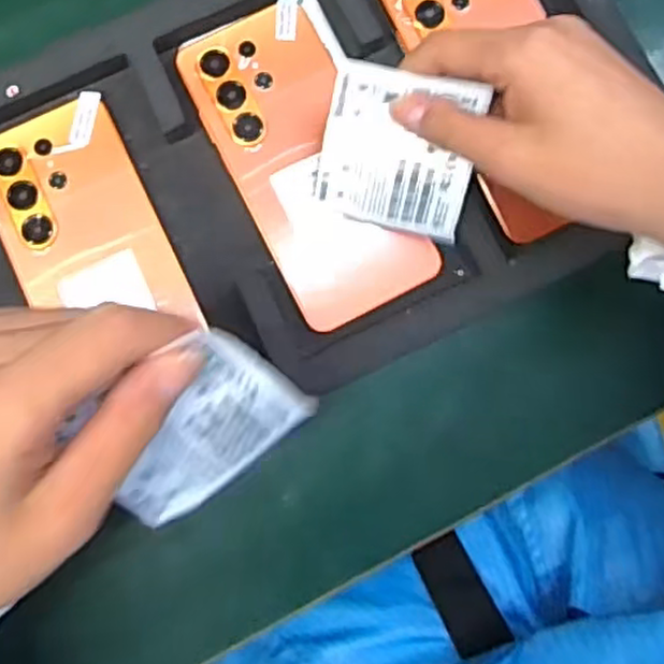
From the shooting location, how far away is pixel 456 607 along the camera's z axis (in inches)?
19.15

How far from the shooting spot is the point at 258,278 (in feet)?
1.279

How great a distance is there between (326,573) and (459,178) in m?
0.210

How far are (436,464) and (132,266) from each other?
18.6 cm

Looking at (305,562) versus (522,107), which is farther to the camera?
(305,562)

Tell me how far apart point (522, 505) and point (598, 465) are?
0.056m

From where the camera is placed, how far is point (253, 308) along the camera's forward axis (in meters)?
0.382

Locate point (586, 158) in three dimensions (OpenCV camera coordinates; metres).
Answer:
(0.101, -0.072, 0.313)

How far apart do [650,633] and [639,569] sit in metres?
0.143

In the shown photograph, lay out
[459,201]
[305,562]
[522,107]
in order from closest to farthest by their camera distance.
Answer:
[522,107]
[459,201]
[305,562]

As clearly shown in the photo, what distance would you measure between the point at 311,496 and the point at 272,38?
0.243 m

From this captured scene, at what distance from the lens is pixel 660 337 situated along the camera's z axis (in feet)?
1.390

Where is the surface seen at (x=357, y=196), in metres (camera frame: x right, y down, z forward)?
(0.012, -0.071, 0.384)

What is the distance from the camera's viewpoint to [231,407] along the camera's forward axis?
0.277 meters

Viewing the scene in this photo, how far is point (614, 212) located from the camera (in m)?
0.320

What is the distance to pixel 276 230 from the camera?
39.5 cm

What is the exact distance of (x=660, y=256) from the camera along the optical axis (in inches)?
13.57

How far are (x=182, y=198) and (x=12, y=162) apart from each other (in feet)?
0.300

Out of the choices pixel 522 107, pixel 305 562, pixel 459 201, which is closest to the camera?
pixel 522 107

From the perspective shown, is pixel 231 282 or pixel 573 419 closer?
pixel 231 282

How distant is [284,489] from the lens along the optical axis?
41.6cm

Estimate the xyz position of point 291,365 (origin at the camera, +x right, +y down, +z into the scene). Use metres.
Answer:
(-0.022, 0.013, 0.386)
